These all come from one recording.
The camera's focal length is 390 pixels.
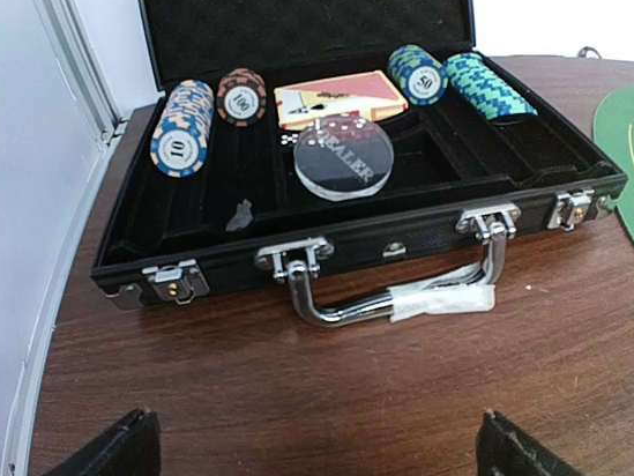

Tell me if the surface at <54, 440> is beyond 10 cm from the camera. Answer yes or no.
yes
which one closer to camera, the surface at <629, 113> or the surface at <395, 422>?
the surface at <395, 422>
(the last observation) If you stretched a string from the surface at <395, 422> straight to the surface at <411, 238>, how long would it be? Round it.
around 8 cm
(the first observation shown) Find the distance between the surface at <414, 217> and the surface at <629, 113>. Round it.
around 31 cm
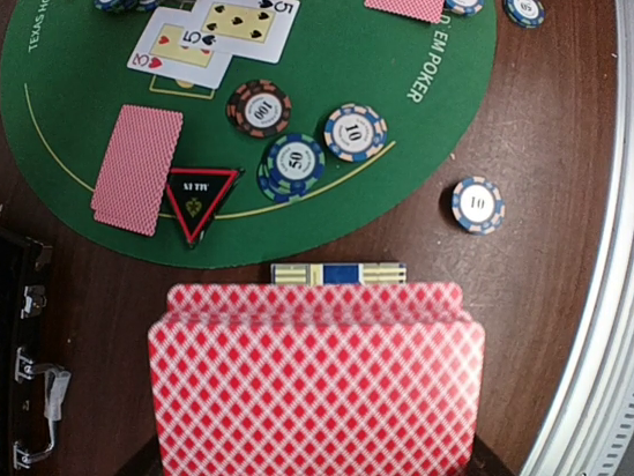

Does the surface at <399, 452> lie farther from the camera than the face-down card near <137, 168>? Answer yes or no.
no
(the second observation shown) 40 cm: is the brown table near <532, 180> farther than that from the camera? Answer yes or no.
no
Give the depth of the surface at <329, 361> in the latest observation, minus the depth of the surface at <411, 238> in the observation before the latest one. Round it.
-11 cm
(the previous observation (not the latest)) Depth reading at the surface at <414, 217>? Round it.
around 17 cm
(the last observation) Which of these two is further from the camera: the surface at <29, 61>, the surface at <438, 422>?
the surface at <29, 61>
